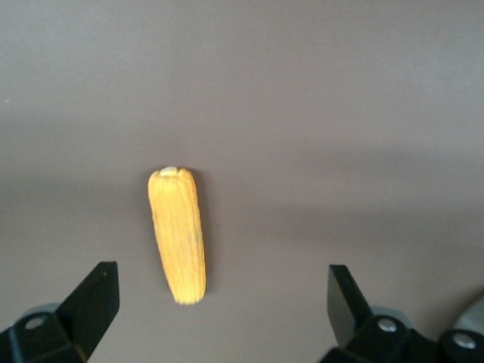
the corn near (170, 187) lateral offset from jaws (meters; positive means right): -0.069
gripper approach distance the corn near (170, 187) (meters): 0.206
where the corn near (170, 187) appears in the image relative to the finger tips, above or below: above
